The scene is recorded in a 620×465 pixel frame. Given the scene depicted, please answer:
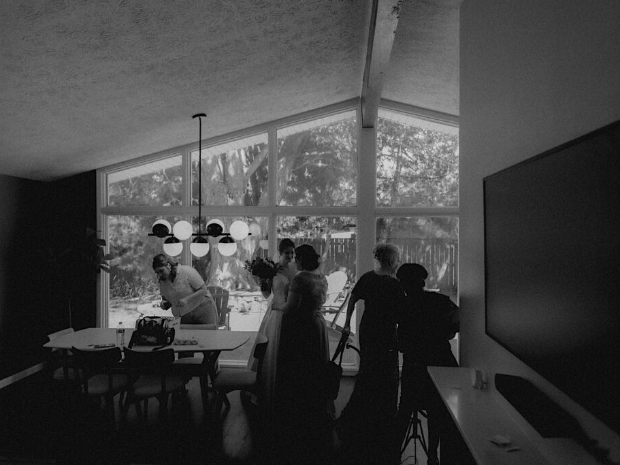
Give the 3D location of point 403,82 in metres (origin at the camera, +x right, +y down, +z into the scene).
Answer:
(1.09, -1.74, 5.05)

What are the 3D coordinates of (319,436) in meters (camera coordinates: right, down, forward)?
(0.08, 1.77, 3.79)

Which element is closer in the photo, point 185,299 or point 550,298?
point 550,298

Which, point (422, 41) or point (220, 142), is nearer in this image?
point (422, 41)

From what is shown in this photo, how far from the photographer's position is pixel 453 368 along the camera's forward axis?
2892mm

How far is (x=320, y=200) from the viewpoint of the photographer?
600 centimetres

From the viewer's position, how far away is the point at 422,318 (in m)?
3.09

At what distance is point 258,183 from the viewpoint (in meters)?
6.12

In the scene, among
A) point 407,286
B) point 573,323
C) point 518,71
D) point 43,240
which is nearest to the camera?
point 573,323

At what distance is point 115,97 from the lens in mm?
3737

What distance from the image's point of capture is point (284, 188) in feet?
20.0

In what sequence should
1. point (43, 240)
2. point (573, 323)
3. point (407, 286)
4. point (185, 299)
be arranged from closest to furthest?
point (573, 323) < point (407, 286) < point (185, 299) < point (43, 240)

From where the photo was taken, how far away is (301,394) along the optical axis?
158 inches

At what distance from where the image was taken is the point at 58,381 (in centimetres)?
431

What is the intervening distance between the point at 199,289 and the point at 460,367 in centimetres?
322

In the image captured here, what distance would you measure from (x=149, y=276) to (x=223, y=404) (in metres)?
2.38

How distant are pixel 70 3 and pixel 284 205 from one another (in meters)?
3.95

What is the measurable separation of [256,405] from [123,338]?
1.51 metres

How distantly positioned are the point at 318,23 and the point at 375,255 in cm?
201

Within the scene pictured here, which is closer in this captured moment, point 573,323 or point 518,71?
point 573,323

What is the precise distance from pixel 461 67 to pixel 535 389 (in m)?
2.34

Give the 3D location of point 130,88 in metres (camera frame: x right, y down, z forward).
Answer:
(-1.50, -1.21, 3.63)

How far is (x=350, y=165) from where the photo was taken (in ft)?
19.7
